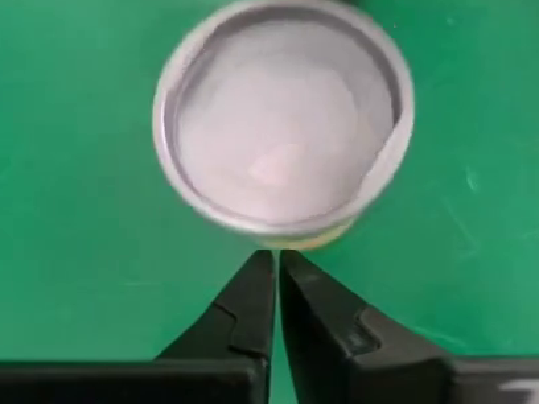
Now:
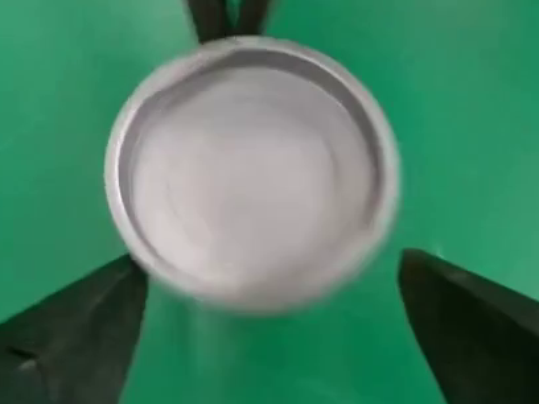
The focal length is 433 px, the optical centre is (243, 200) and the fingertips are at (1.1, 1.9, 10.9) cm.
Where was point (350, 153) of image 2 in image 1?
[369, 88]
